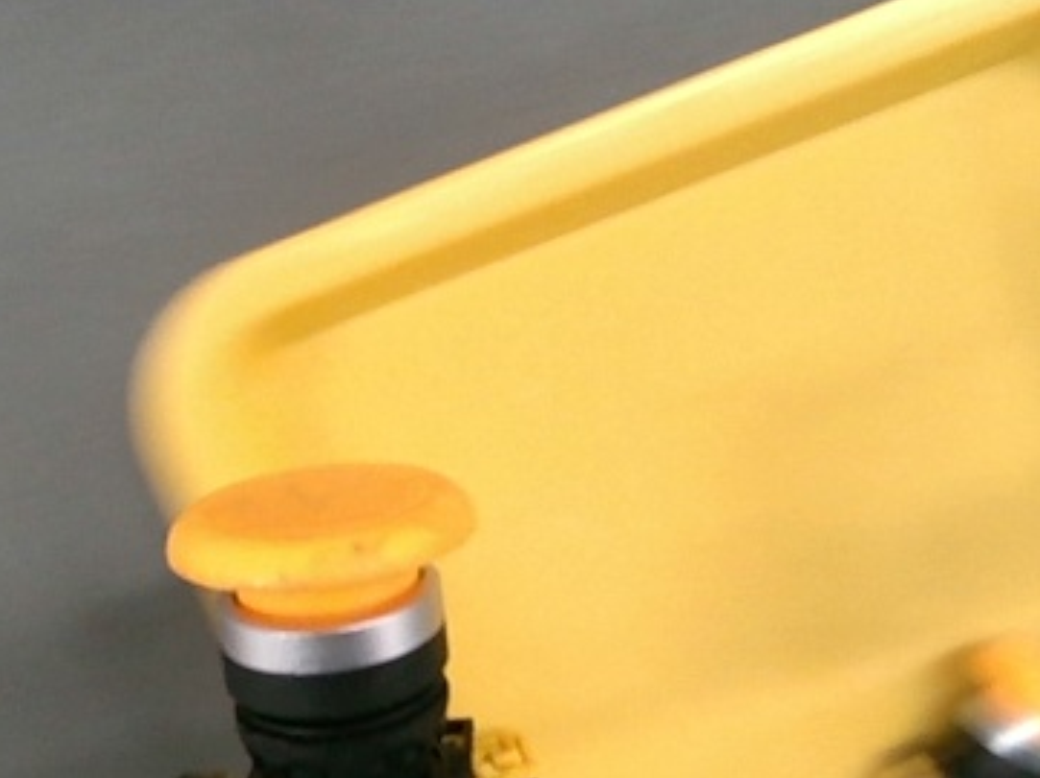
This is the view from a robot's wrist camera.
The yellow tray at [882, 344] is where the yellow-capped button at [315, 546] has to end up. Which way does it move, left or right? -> right
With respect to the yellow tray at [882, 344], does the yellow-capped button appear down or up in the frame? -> down
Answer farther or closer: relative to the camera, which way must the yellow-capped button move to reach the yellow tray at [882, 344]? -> farther
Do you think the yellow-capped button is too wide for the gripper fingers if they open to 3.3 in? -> No.
